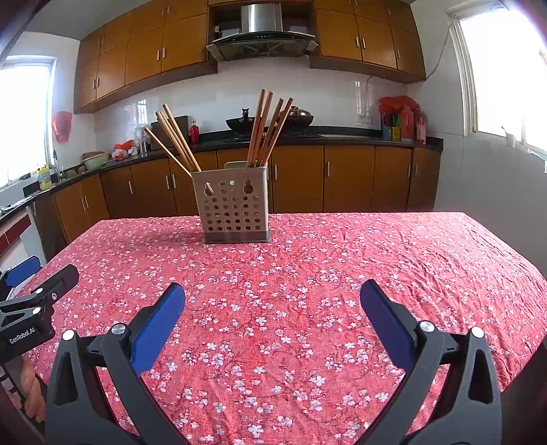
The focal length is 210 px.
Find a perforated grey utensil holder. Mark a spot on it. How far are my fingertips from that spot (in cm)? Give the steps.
Where the fingertips would meet: at (274, 280), depth ≈ 12.9 cm
Perforated grey utensil holder: at (234, 214), depth ≈ 36.7 cm
Forward = object depth − fingertip depth = 36.7 − 12.9 = 23.8 cm
Right of the fingertips ≈ -6.8 cm
Down from the fingertips ≈ -5.1 cm
Straight-line distance = √(forward² + right² + down²) = √(23.8² + (-6.8)² + (-5.1)²) = 25.3 cm
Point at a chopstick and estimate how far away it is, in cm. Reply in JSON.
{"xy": [268, 150], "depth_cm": 31.0}
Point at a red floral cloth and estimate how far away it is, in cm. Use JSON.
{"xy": [272, 353], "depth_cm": 18.3}
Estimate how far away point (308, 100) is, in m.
1.70
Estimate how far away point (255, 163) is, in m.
0.33
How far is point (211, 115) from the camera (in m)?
1.73
